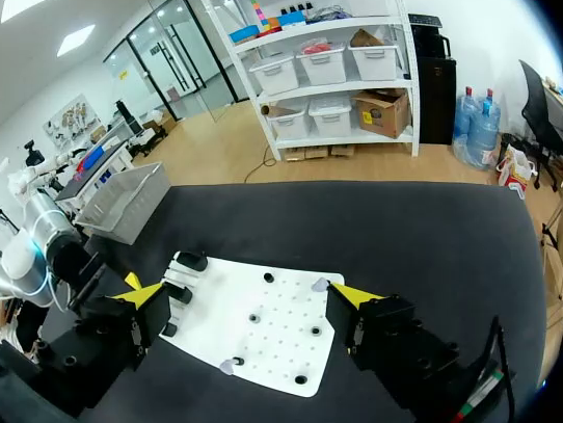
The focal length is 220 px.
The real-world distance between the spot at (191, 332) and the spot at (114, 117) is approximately 5.02 m.
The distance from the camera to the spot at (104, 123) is 3.17 m.
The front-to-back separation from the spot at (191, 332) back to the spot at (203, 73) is 2.73 m.
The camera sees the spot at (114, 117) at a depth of 3.33 m.
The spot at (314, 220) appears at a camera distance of 0.35 m.
